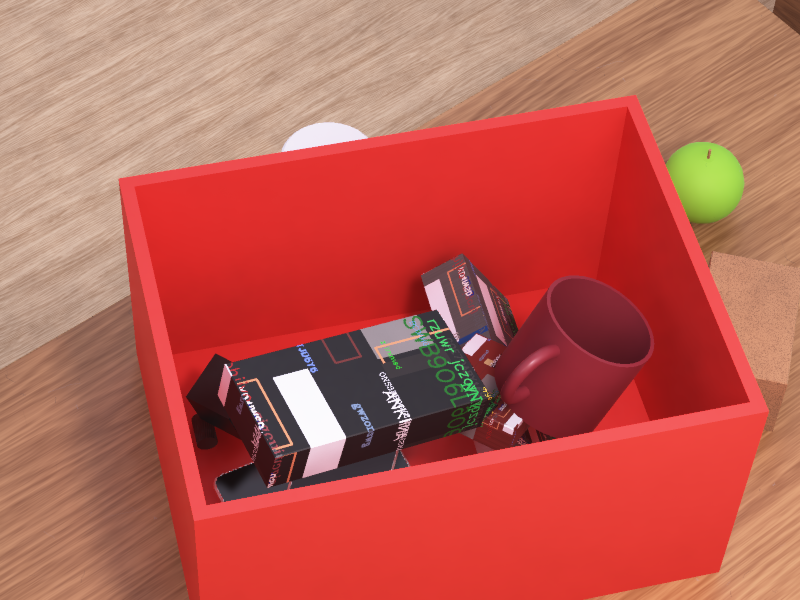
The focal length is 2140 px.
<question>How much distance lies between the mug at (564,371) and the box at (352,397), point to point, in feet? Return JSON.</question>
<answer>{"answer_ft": 0.5}</answer>
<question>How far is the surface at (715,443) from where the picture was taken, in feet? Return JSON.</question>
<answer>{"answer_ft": 4.9}</answer>
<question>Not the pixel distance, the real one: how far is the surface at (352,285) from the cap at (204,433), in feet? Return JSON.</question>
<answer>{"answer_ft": 0.6}</answer>
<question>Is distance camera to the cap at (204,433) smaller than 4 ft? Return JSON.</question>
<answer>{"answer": false}</answer>
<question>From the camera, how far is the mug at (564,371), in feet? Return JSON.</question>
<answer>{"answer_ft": 5.0}</answer>
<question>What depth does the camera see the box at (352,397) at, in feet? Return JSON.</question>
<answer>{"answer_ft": 4.9}</answer>
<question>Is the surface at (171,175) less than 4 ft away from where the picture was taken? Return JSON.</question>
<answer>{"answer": false}</answer>
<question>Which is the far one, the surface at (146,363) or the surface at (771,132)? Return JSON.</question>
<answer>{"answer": "surface at (771,132)"}</answer>
